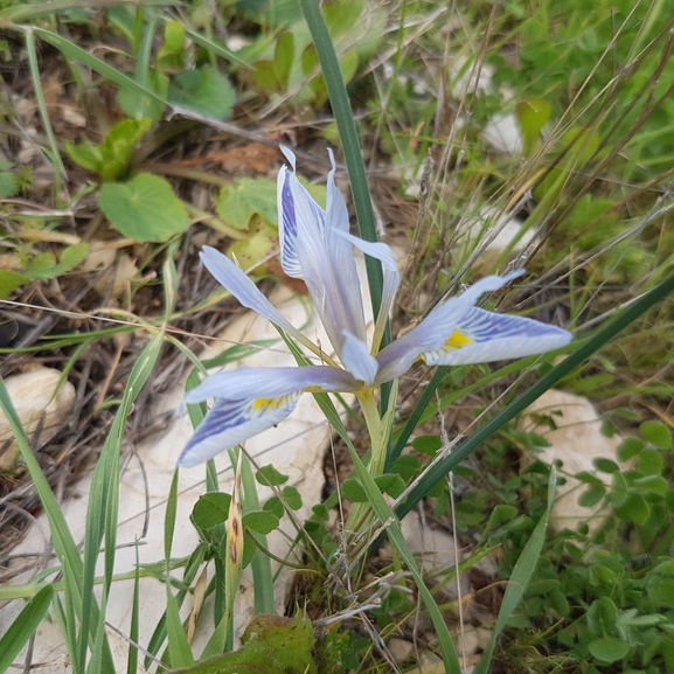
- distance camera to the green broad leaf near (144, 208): 25 cm
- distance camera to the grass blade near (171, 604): 15 cm
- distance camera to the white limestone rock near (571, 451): 23 cm
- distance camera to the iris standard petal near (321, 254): 16 cm
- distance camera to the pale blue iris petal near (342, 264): 16 cm
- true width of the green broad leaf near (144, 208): 2 cm
